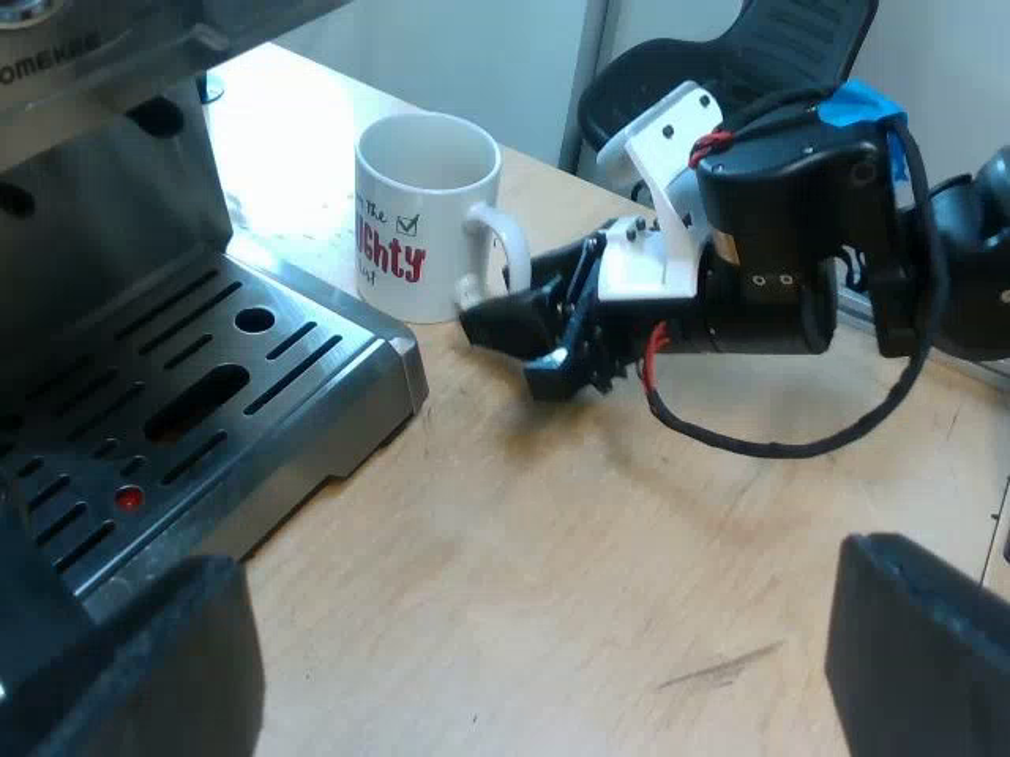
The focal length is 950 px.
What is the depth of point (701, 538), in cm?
48.0
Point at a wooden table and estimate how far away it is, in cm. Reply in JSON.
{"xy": [600, 584], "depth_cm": 45.3}
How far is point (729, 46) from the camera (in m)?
1.333
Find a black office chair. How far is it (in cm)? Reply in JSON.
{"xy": [639, 79], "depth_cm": 131.0}
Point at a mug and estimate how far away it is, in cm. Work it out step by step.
Location: (414, 213)
Edge pixels: (439, 113), (444, 320)
Span in pixels = sqrt((444 - 439)^2 + (320 - 113)^2) = 207 px
Physical span: about 11.9 cm
Depth = focal length * physical span / span in pixels = 950 * 11.9 / 207 = 54.6 cm
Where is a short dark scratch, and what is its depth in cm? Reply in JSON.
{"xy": [718, 669], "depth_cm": 43.0}
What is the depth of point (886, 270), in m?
0.371
